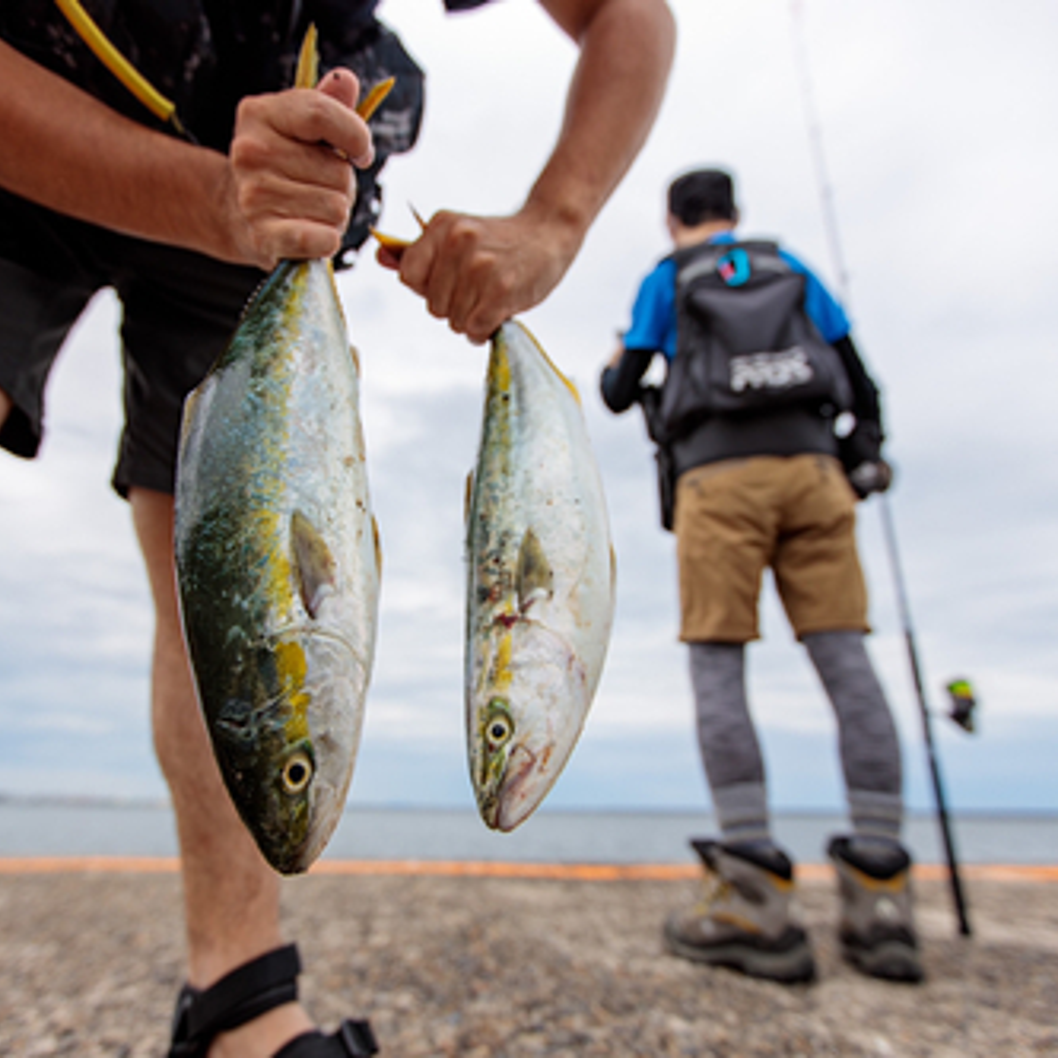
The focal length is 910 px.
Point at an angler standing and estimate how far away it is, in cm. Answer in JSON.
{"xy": [792, 532], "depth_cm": 193.9}
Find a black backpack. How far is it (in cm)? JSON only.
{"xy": [745, 341], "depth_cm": 197.9}
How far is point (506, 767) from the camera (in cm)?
86.6
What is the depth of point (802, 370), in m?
1.920
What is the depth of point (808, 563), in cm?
190.9
